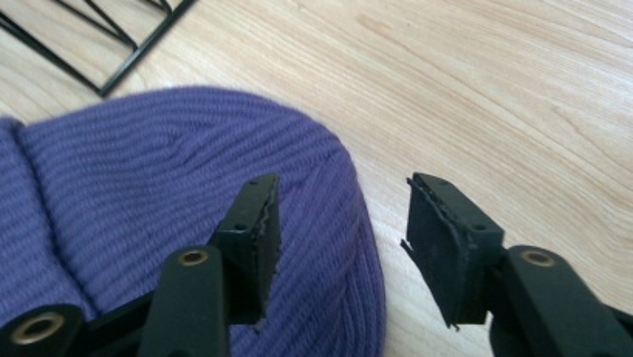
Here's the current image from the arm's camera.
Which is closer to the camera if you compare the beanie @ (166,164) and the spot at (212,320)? the spot at (212,320)
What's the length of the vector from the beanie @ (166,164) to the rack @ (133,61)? 7.3cm
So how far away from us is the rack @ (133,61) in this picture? 19.4cm
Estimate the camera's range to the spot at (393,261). 15.6cm
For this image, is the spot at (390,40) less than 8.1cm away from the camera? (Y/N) N
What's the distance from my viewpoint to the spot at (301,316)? 13.9cm
